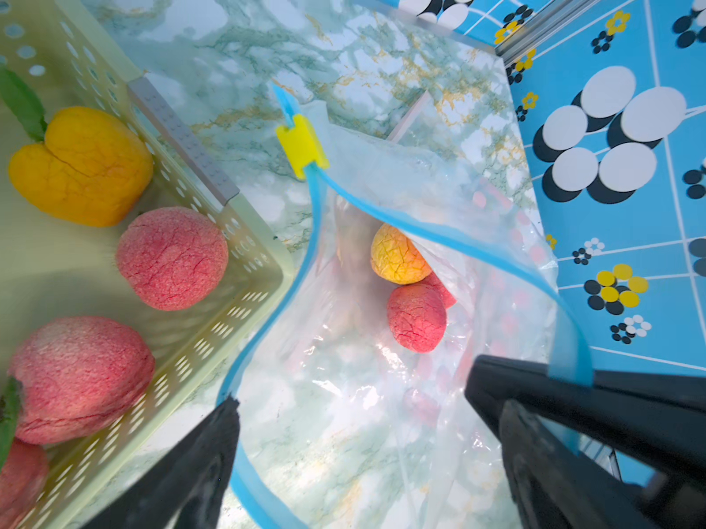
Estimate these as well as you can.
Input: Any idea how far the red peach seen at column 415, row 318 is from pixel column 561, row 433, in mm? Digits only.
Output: 191
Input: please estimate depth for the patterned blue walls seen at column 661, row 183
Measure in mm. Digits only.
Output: 470
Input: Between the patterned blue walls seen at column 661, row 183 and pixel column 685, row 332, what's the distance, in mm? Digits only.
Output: 238
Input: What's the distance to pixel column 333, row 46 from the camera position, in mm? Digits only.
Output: 356
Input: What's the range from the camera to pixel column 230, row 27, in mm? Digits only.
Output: 292
